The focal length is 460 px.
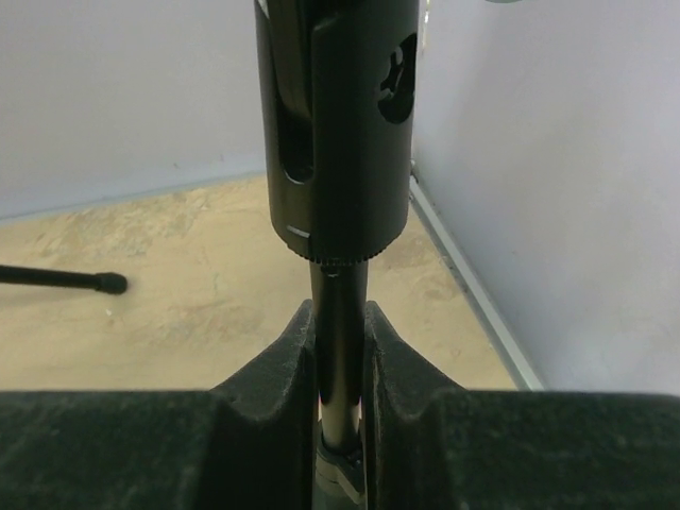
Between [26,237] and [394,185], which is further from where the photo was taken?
[26,237]

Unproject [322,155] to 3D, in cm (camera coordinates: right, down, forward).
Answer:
(-0.3, -1.5, 6.8)

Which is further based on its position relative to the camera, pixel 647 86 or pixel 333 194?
pixel 647 86

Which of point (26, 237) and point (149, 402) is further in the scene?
point (26, 237)

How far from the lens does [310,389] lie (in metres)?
0.094

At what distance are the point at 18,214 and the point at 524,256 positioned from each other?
1.627ft

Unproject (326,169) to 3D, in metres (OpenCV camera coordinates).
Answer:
(-0.002, -0.013, 0.069)

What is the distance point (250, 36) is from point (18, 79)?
204 mm

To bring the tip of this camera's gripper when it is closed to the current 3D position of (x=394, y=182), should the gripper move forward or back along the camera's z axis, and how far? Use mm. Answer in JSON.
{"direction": "back", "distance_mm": 75}

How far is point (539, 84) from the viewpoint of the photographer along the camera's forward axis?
314 millimetres

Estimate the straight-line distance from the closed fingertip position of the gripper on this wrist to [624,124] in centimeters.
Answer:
20.6

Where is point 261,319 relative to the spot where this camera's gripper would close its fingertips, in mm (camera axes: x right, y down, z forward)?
(-63, 34, 221)

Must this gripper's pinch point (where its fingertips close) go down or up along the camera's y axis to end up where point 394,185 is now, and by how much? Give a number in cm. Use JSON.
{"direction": "up", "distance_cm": 2.9}

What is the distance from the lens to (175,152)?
1.594ft

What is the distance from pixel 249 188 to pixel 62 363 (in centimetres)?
23.5

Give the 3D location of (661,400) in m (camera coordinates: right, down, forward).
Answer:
(0.024, 0.011, 0.034)

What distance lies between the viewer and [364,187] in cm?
7.2

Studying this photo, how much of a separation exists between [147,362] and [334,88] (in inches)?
13.17

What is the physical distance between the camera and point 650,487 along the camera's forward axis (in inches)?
1.17

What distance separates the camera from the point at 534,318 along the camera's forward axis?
36.5 centimetres

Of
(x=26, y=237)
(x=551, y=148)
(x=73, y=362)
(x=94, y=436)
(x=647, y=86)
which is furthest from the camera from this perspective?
(x=26, y=237)

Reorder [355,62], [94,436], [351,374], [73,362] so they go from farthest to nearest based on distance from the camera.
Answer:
[73,362], [351,374], [355,62], [94,436]

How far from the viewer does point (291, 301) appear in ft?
1.254

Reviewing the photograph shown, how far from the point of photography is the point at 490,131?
0.387 m

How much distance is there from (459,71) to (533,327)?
0.235 metres

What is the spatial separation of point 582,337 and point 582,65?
179mm

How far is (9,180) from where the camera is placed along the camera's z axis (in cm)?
45.8
